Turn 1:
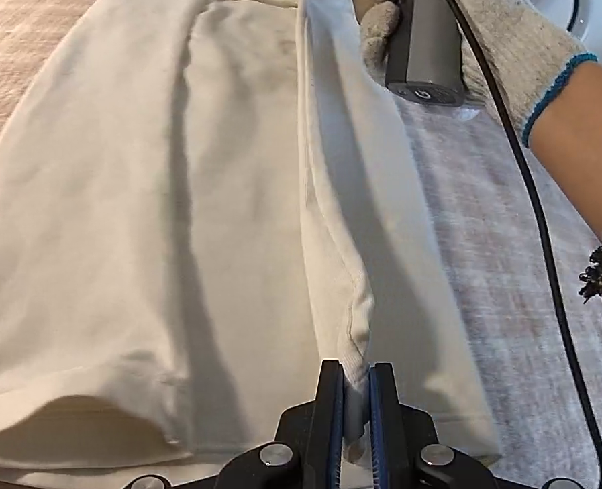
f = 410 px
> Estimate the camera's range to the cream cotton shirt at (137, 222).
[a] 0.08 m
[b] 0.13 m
b
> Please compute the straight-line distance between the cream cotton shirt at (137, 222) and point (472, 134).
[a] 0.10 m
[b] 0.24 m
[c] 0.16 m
b
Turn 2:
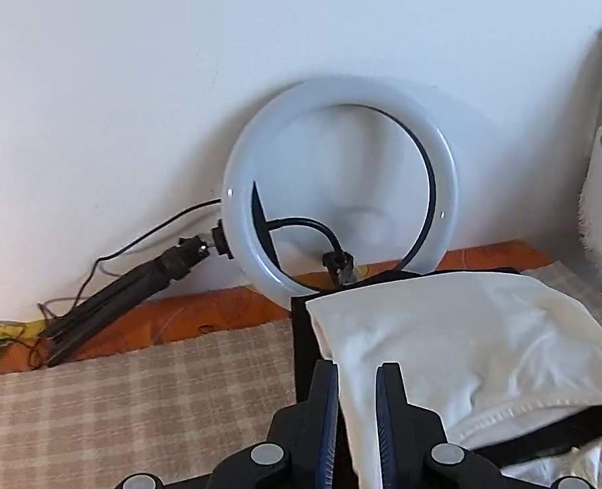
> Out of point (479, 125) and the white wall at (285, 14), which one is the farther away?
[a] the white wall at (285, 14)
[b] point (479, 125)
b
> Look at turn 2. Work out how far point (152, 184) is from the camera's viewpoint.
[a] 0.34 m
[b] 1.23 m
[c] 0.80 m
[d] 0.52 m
a
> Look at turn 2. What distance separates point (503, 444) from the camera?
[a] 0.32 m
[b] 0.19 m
b
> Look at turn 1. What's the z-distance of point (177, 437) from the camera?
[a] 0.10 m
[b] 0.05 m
a
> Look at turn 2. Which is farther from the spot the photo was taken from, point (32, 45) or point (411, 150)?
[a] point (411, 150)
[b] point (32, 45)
a
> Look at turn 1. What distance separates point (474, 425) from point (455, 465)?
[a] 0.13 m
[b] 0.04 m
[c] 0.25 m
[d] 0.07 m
d
